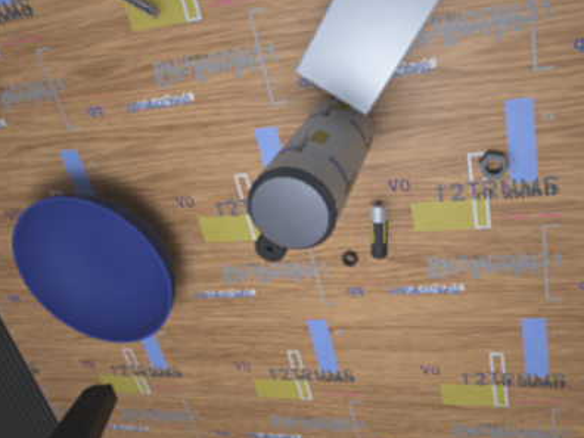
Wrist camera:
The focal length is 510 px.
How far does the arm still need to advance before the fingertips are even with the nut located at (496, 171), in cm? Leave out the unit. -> 25.9
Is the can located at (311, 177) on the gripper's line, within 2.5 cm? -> no
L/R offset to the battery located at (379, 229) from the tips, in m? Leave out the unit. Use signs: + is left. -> -0.017
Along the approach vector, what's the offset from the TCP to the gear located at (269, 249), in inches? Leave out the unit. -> 10.6
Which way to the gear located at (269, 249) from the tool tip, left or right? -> left
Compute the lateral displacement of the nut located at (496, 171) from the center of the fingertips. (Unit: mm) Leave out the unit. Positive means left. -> -103
